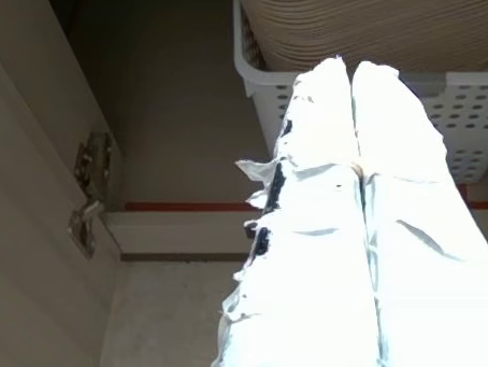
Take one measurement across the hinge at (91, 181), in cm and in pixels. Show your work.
Actual span ≈ 11.1 cm
Edges: (84, 254), (96, 133)
Span in the image = √((96 - 84)² + (254 - 133)²) = 122 px
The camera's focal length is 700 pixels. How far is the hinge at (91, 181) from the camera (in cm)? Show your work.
Distance = focal length · actual span / span in the image = 700 · 11.1 / 122 = 63.7 cm
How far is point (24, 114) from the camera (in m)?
0.496
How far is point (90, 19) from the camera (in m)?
0.864
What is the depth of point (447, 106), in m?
0.587
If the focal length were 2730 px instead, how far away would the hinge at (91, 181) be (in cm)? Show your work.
Distance = focal length · actual span / span in the image = 2730 · 11.1 / 122 = 248.4 cm
